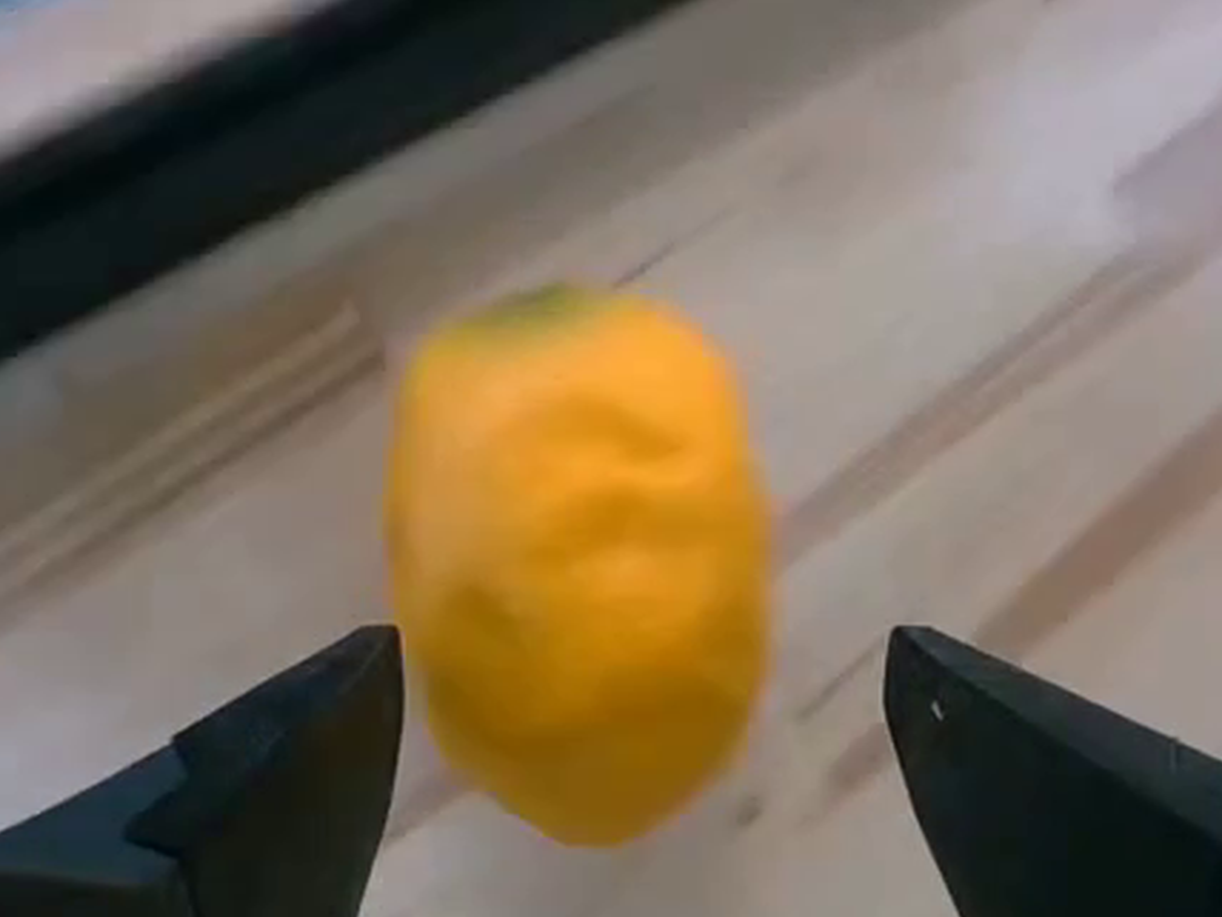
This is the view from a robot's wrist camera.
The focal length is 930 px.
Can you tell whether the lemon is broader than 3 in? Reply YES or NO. NO
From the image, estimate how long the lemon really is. 2.9 in
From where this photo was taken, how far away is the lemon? 4.2 in
